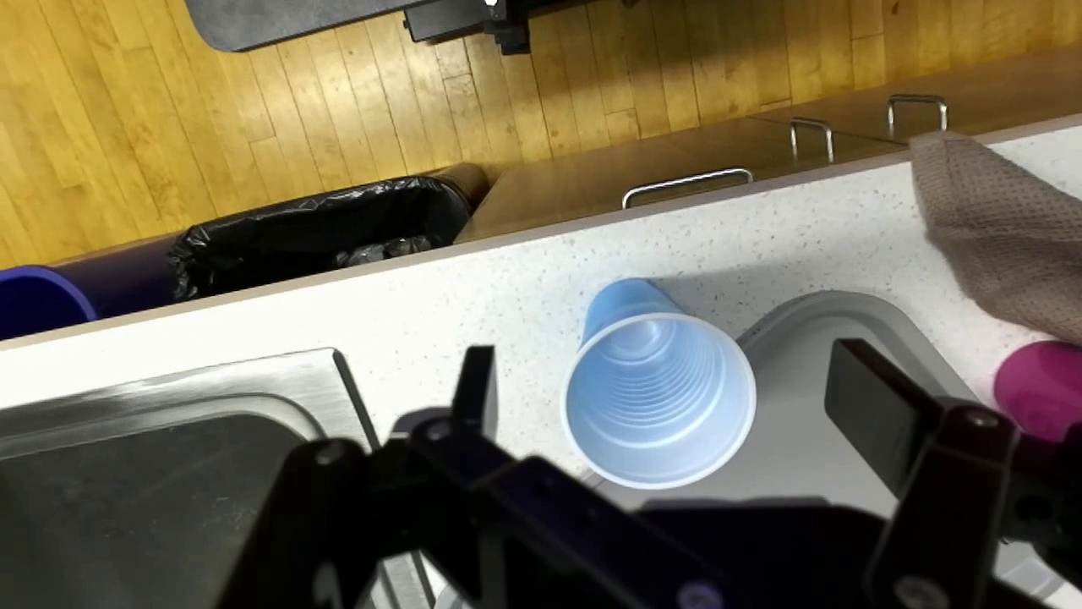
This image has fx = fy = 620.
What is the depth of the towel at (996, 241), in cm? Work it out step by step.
Physical span ≈ 8.0 cm
Edges: (967, 294), (1034, 176)
Span in pixels = √((1034 - 967)² + (294 - 176)²) = 136 px
Distance from the camera = focal length · physical span / span in pixels = 620 · 8.0 / 136 = 36.5 cm
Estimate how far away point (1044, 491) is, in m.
0.11
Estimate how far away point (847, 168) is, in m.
0.38
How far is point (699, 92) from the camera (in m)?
1.18
